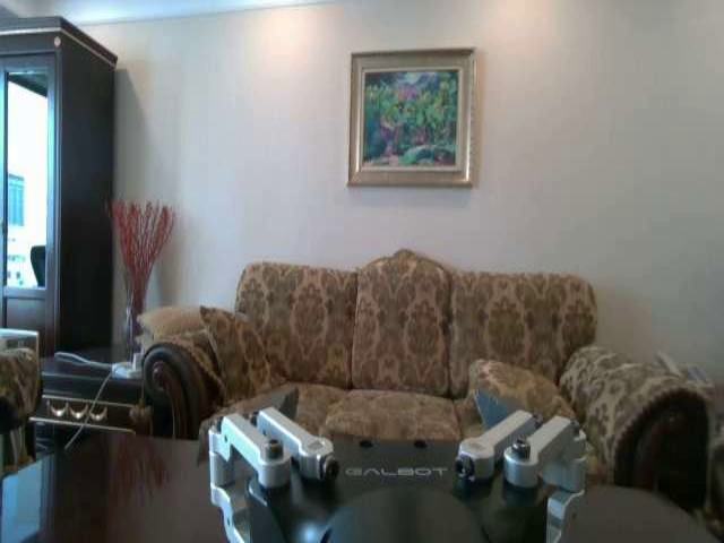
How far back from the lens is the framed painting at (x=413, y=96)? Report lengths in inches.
91.9

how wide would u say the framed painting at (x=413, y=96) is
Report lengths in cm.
76.5

